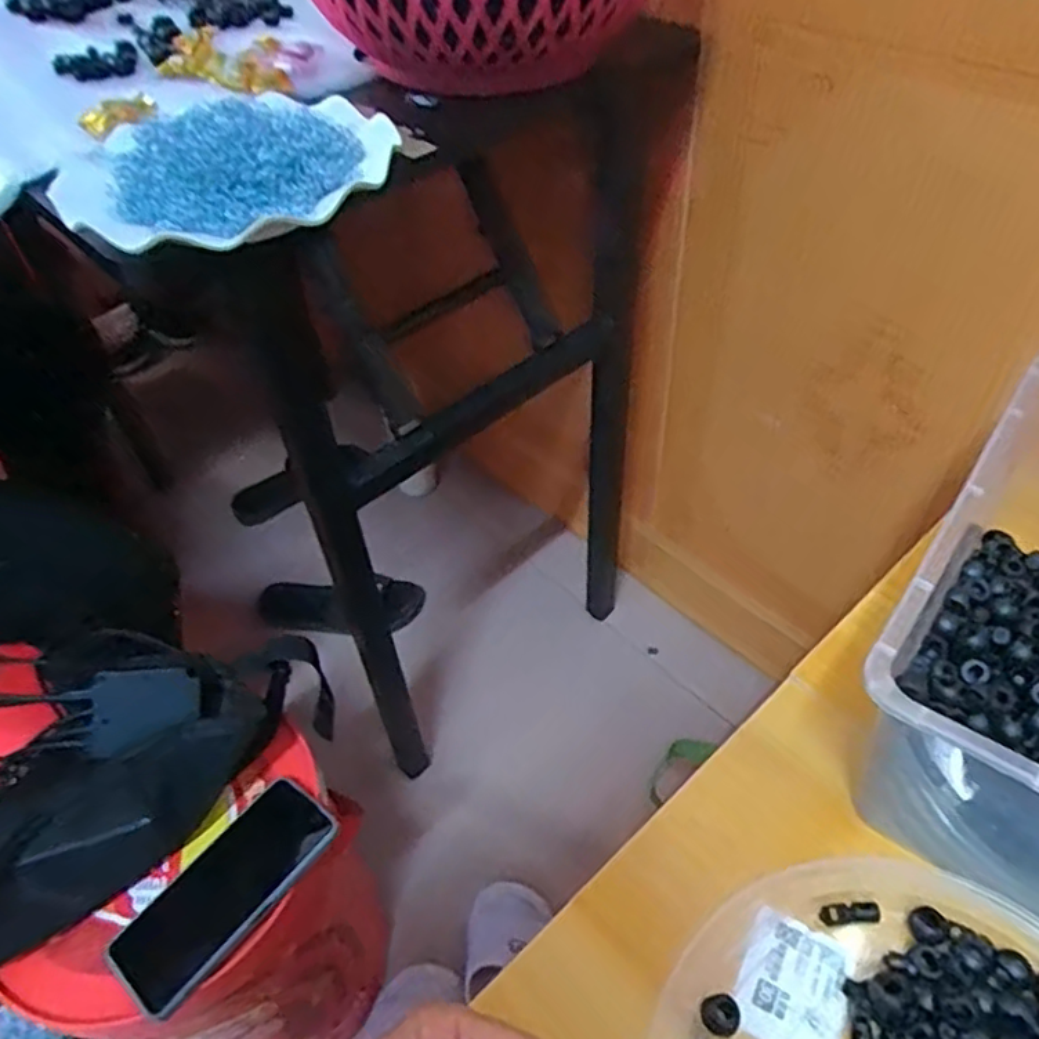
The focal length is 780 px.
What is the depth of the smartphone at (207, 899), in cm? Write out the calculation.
Opposite edges: (127, 992), (317, 801)
Physical size parallel to the image plane ≈ 19.8 cm
Apparent size = √((317 − 127)² + (992 − 801)²) = 269 px
Distance from the camera = focal length × physical size ÷ apparent size = 780 × 19.8 ÷ 269 = 57.4 cm
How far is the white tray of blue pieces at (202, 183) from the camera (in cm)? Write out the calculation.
Opposite edges: (62, 219), (394, 125)
Physical size parallel to the image plane ≈ 19.9 cm
Apparent size = √((394 − 62)² + (219 − 125)²) = 345 px
Distance from the camera = focal length × physical size ÷ apparent size = 780 × 19.9 ÷ 345 = 45.0 cm
